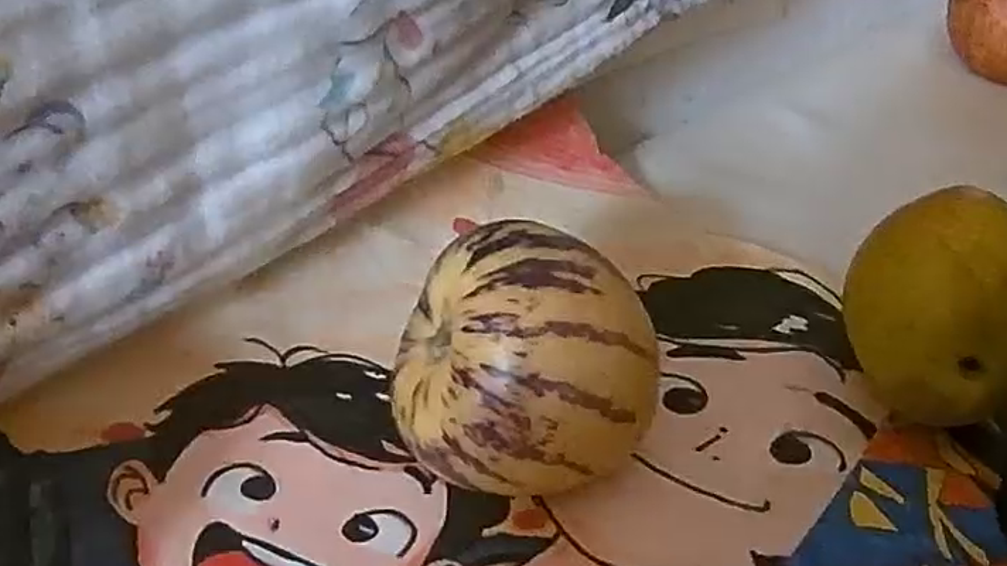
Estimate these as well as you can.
Query: After the wrist spins the camera 360 degrees about its viewing axis, where does the yellow fruit at <956, 306> appear, right or left?
A. right
B. left
Result: A
Query: Which half of the photo would a careless crop have to discard to lose the yellow fruit at <956, 306>, right or left?
A. right
B. left
Result: A
